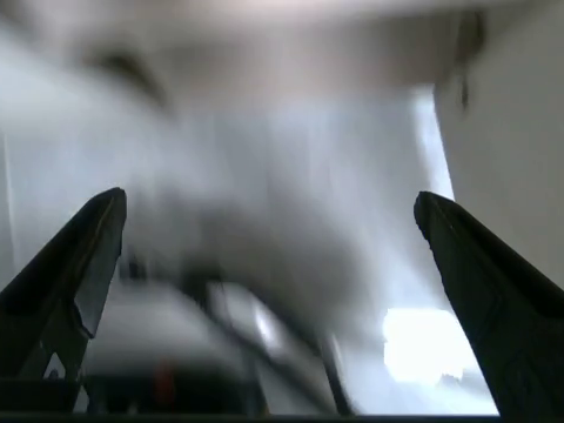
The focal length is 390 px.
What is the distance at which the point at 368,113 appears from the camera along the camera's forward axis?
69.4 cm

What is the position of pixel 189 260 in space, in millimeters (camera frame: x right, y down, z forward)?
(-179, 94, 732)

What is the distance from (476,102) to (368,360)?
47.5 cm

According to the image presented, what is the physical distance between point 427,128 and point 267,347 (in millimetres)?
460

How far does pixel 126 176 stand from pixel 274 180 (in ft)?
0.966

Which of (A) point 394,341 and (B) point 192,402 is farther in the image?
(A) point 394,341

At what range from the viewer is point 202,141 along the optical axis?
2.367 ft

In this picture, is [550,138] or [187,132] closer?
[550,138]

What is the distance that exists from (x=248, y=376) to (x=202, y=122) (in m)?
0.460

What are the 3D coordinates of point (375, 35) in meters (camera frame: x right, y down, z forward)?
(0.132, -0.250, 0.560)

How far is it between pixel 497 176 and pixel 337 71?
27.4 cm

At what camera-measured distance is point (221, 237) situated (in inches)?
28.46

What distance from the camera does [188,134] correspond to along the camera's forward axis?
2.379ft

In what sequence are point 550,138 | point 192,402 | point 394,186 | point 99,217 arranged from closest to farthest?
point 99,217
point 550,138
point 192,402
point 394,186

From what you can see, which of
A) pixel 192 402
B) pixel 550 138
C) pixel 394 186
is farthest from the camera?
pixel 394 186

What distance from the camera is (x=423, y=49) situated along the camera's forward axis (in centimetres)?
54.5

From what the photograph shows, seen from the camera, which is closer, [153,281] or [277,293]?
[153,281]

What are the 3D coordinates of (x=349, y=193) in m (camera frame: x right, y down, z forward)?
(0.118, -0.033, 0.697)

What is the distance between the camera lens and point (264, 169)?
71.1cm

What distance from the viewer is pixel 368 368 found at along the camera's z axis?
70.3cm

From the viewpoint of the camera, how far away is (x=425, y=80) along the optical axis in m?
0.546

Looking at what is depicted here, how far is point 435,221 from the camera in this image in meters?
0.151

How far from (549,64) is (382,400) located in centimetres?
60.5
